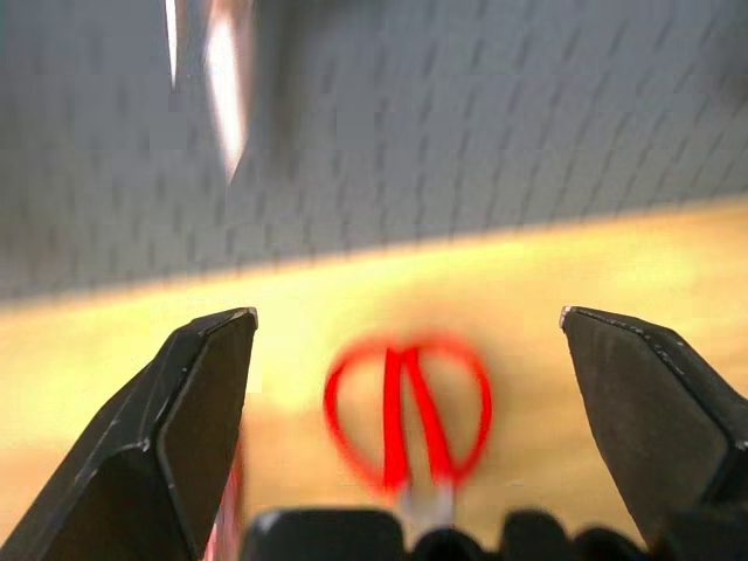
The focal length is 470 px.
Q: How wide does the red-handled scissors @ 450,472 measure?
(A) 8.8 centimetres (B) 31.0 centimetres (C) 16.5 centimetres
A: (A) 8.8 centimetres
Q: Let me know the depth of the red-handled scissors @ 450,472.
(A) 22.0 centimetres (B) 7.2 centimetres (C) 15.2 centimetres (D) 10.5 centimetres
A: (A) 22.0 centimetres
